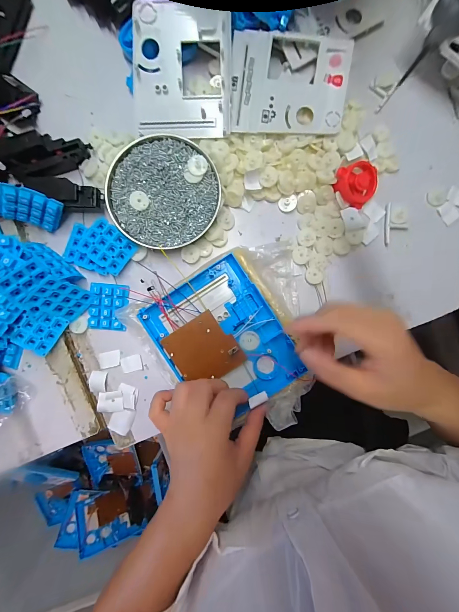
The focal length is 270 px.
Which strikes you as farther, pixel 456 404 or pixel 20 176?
pixel 20 176

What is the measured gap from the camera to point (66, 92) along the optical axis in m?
0.345

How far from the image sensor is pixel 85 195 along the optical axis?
1.030 ft

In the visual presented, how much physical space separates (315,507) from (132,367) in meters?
0.250

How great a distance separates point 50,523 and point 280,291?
3.629 feet

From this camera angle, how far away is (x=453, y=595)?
0.537 feet

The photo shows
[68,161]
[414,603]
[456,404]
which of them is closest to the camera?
[414,603]

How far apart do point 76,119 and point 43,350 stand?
298 millimetres

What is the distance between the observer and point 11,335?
0.311 m

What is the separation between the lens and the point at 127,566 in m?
0.272

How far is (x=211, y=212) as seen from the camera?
32.6 centimetres

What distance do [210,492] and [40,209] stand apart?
0.354 metres

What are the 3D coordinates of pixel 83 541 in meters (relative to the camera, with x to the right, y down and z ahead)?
(-0.361, 0.581, 0.655)

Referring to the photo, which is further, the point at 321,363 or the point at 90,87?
the point at 90,87

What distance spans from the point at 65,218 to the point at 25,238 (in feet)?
0.190

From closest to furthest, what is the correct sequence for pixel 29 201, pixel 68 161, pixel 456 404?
pixel 456 404
pixel 29 201
pixel 68 161

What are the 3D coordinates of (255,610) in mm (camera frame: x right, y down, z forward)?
(19, 227, 197)

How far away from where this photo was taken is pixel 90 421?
0.332 meters

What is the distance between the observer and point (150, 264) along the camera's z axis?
344mm

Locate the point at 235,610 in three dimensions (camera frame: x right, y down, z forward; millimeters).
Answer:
(4, 235, 204)

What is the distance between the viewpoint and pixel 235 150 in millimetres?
333

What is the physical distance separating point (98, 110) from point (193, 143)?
0.463 feet

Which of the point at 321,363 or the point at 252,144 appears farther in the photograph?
the point at 252,144
